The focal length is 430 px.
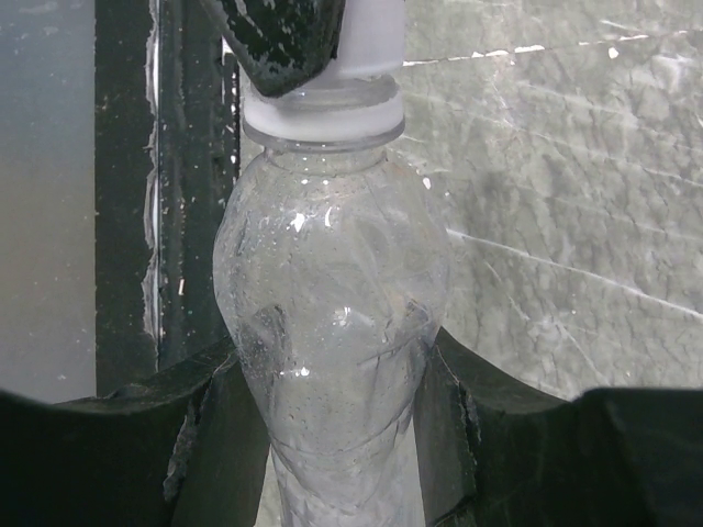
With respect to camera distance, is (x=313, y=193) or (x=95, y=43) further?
(x=95, y=43)

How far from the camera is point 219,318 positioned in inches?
12.19

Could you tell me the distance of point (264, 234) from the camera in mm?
83

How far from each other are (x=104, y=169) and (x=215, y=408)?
31.8 centimetres

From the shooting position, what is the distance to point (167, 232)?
319 mm

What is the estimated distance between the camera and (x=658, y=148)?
0.264 meters

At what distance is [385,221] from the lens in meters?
0.086

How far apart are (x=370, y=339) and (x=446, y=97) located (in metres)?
0.246

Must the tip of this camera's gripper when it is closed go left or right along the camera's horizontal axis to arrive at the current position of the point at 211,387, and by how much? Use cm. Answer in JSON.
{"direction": "left", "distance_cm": 2.2}

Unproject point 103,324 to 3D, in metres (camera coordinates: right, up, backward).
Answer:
(-0.193, -0.047, -0.323)

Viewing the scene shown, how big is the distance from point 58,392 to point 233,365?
32.1 cm

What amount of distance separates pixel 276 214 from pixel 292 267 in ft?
0.035

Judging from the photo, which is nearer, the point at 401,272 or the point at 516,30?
the point at 401,272

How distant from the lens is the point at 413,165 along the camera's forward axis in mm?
291

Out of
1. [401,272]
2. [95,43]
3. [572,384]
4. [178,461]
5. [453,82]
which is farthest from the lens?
[95,43]

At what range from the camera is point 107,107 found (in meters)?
0.333

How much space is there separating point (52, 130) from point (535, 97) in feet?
1.203

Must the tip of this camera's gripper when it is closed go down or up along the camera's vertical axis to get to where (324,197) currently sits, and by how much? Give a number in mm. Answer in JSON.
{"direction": "up", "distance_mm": 31}

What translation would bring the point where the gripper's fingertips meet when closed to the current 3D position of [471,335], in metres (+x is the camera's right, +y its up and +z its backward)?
(0.078, -0.029, -0.129)

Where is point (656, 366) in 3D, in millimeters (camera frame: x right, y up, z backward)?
(179, -63, -258)

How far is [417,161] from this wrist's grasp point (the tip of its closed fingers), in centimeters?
17.1

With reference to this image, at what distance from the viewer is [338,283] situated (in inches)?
3.30

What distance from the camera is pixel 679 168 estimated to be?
262 mm

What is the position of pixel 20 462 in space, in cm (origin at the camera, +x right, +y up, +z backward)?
(-3.1, -1.9, -4.0)

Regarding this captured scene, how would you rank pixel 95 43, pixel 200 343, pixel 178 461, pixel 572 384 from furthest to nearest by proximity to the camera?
pixel 95 43 → pixel 200 343 → pixel 572 384 → pixel 178 461

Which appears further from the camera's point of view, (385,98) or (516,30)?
(516,30)

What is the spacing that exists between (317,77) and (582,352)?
0.260m
